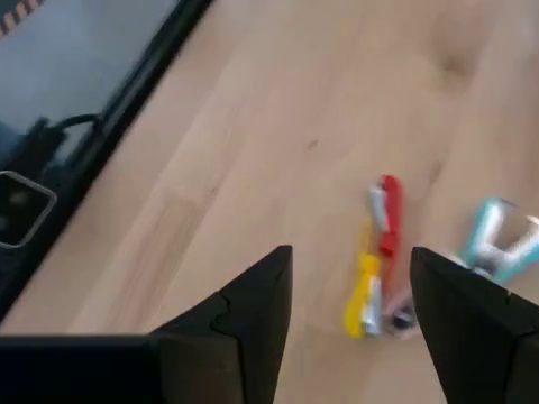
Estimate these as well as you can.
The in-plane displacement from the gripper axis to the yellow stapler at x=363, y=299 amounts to 1.5 cm right and 7.5 cm down.
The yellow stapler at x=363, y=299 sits 11.7 cm from the gripper's fingertips.
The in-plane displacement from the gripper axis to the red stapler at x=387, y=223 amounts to 3.1 cm right and 3.6 cm down.
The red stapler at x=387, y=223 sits 12.1 cm from the gripper's fingertips.
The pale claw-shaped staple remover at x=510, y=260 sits 14.0 cm from the gripper's fingertips.
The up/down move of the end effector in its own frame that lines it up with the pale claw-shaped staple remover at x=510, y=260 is 4.9 cm down.
